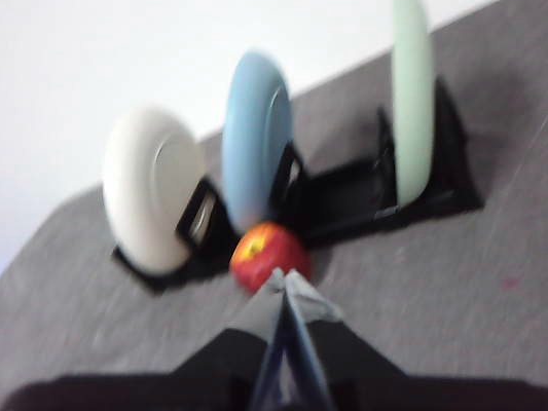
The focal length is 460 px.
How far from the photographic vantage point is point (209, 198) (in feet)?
1.95

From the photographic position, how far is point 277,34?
0.77 meters

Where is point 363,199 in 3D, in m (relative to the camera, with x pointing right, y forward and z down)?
(0.095, 0.487, -0.006)

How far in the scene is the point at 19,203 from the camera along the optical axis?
1.12m

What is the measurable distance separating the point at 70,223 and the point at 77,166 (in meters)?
0.14

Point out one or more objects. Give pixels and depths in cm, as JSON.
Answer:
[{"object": "apple", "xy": [266, 255], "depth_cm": 41.0}]

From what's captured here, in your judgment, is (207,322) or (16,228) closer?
(207,322)

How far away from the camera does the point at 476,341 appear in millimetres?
314

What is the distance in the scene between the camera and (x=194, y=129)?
36.19 inches

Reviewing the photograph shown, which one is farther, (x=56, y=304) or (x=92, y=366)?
(x=56, y=304)

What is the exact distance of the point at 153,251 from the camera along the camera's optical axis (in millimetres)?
491

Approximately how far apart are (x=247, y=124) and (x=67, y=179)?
80.2 cm

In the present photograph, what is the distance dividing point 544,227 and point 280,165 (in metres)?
0.24

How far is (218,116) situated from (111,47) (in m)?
0.22

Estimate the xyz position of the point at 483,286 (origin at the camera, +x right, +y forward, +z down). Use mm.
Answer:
(155, 341, 60)

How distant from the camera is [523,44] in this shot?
540 millimetres

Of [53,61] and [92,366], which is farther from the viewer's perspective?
[53,61]

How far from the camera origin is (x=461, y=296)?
1.136 ft
